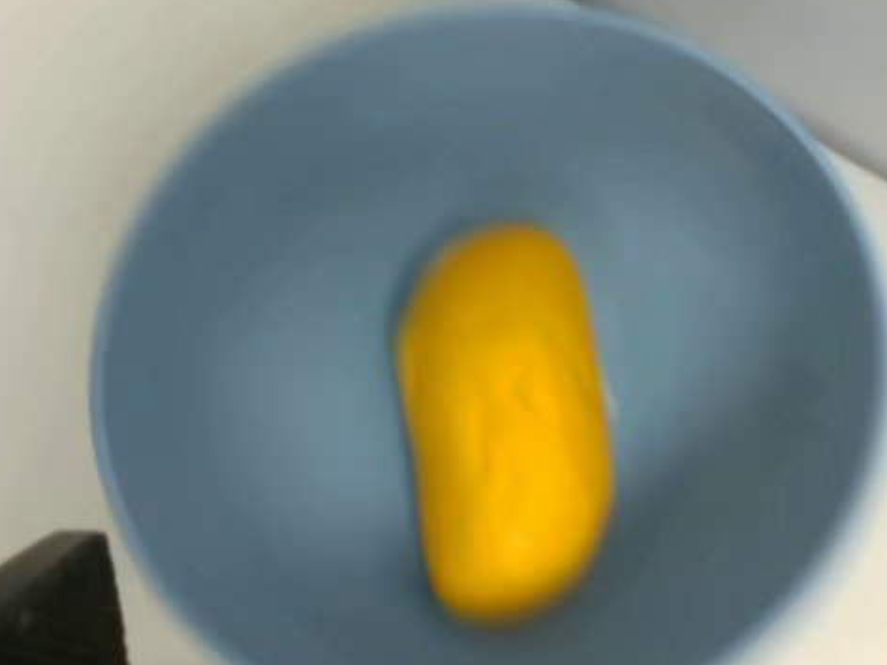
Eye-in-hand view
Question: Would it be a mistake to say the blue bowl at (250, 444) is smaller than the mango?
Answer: yes

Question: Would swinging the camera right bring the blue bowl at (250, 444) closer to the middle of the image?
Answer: no

